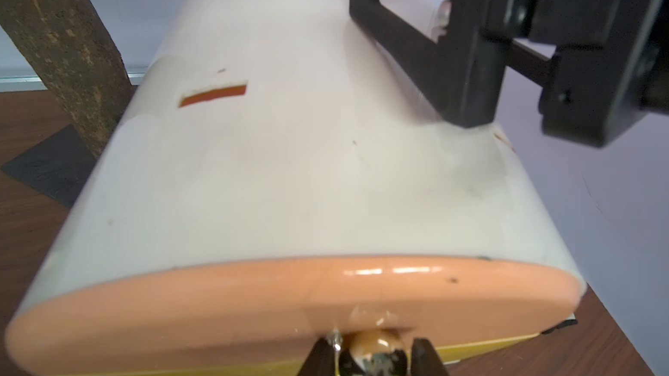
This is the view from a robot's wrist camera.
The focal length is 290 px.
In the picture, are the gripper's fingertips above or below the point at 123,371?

above

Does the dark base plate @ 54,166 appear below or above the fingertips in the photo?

above

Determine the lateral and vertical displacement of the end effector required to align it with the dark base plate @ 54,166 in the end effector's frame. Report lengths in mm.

left: 315 mm, down: 32 mm

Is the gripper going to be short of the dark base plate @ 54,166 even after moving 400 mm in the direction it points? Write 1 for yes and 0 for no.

0

